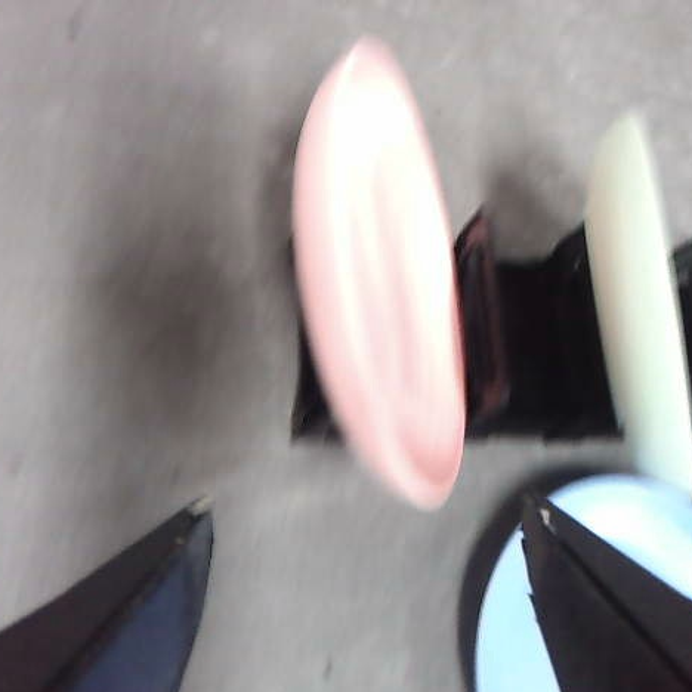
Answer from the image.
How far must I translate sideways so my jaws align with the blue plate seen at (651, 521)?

0.172 meters to the right

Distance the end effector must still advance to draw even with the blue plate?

about 0.246 meters

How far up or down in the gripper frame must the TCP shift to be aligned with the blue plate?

0.169 meters down

